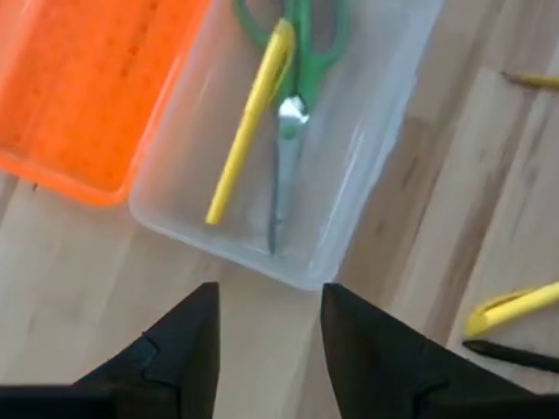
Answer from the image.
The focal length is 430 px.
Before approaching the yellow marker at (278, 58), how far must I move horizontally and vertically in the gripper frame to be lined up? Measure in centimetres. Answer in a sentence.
Move the gripper 1.5 centimetres to the right and 6.7 centimetres up.
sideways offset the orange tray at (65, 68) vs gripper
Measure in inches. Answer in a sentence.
To be in line with the orange tray at (65, 68), the fingertips should slide 5.1 inches to the left.
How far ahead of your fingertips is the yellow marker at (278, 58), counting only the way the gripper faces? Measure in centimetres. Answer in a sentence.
Projected onto the approach axis, the distance from the fingertips to the yellow marker at (278, 58) comes to 19.5 centimetres.
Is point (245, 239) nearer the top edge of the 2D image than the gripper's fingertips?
Yes.
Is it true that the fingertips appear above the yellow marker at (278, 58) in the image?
No.
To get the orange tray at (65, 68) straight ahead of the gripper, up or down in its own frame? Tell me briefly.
The gripper should go up.
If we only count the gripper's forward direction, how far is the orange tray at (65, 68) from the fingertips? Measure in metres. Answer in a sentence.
In the pointing direction, the distance still to close between the jaws and the orange tray at (65, 68) is 0.216 metres.
